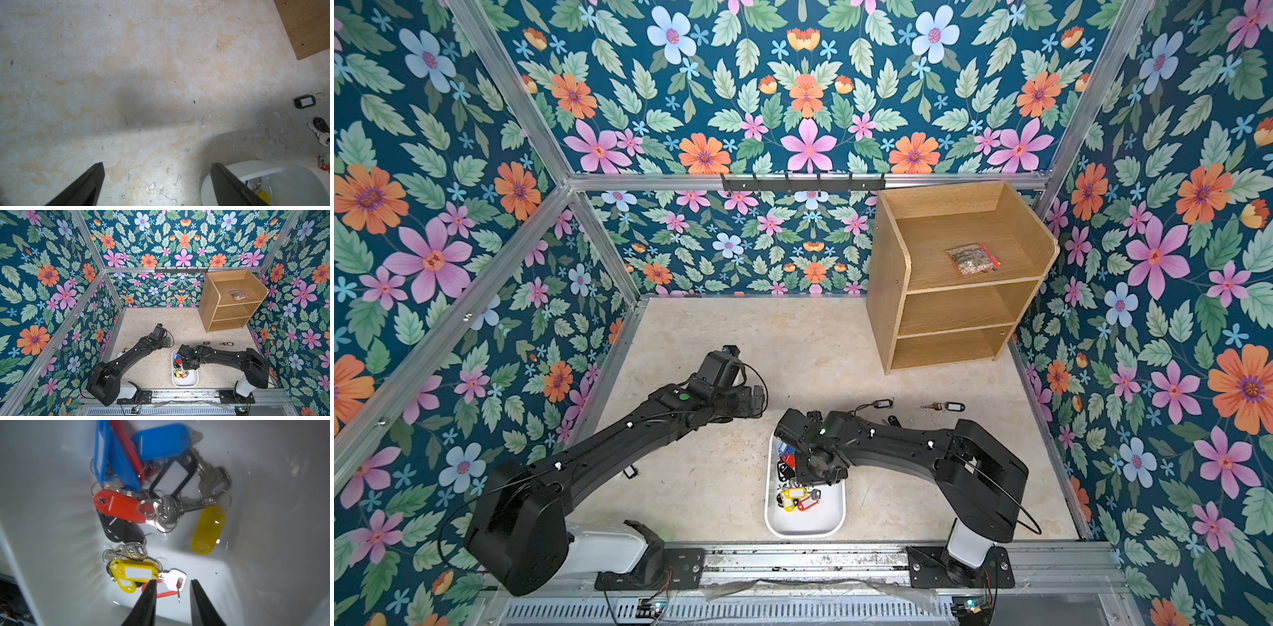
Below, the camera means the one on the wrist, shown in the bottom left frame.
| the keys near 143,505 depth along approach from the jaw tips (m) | 0.033 |
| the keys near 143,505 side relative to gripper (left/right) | left |
